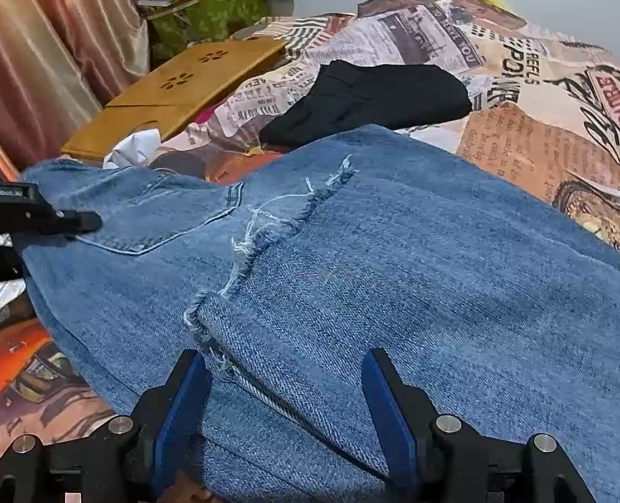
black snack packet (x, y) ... no black snack packet in view
the spot at pixel column 54, row 379 depth from viewpoint (meters) ... 0.122
estimated depth of the wooden lap tray at column 180, row 84 (meters) ... 0.651
straight-line distance the spot at pixel column 332, row 435 to the spot at pixel column 375, row 382 (meters) ... 0.021
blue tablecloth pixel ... not in view
black garment (x, y) ... column 375, row 101
